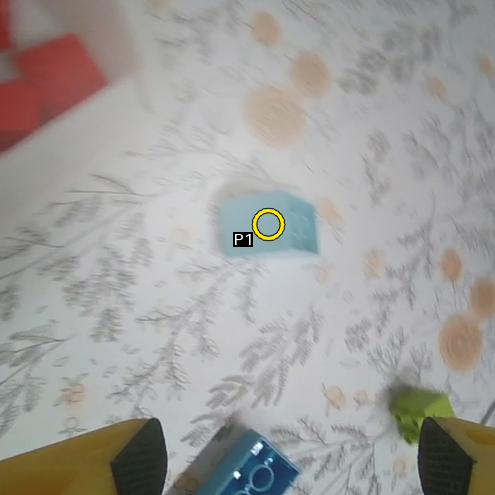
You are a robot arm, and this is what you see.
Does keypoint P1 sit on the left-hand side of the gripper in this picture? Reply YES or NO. YES
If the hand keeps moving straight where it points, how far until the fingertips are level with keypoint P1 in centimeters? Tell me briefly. Estimated 15.5 cm.
